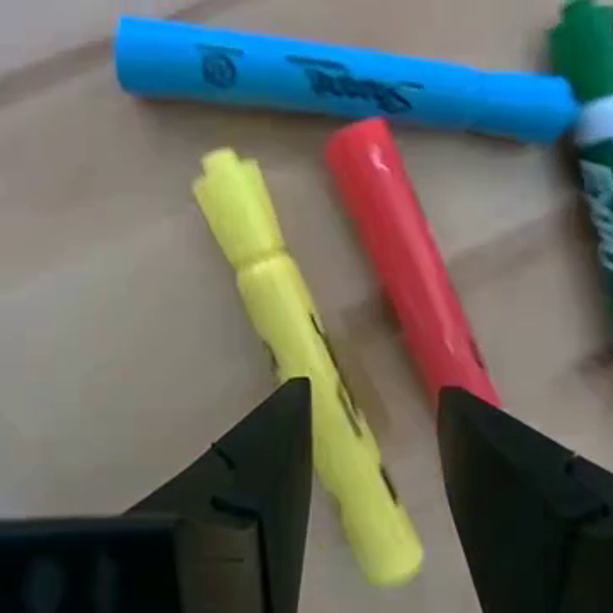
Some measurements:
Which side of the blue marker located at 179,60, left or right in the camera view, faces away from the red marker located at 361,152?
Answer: left
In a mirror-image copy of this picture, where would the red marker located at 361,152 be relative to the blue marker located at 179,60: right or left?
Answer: left
